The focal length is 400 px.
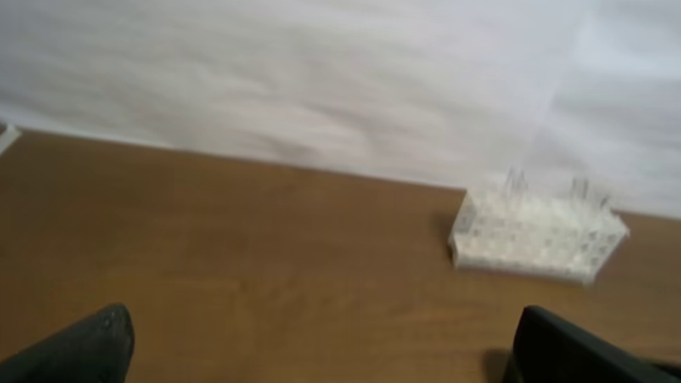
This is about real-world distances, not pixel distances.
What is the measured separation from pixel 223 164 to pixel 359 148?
8.65 inches

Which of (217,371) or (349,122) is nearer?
(217,371)

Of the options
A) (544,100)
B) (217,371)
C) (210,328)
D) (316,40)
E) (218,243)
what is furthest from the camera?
(544,100)

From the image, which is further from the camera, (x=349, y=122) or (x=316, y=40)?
(x=349, y=122)

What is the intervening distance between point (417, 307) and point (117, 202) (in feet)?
1.33

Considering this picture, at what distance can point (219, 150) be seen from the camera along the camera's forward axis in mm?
642

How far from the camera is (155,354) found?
352 mm

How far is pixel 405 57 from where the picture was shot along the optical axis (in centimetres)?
54.9

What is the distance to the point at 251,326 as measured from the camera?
39.2 cm

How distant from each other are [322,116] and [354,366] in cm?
36.5

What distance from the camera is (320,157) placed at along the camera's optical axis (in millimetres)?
644

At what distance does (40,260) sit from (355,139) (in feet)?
1.44

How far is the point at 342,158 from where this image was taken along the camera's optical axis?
64.5 cm

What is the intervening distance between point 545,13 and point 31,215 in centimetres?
70.1

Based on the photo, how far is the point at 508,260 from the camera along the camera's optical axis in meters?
0.51

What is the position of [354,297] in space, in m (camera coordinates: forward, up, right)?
(0.445, -0.118, 0.015)

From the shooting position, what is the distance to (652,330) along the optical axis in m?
0.47

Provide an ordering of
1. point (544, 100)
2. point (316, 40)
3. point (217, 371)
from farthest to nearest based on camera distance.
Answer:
point (544, 100) > point (316, 40) > point (217, 371)

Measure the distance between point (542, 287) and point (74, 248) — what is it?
563 millimetres

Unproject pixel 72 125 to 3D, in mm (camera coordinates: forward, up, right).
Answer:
(627, 109, -446)

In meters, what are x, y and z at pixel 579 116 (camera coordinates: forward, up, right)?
(0.593, 0.111, 0.351)

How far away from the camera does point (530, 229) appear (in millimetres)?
482
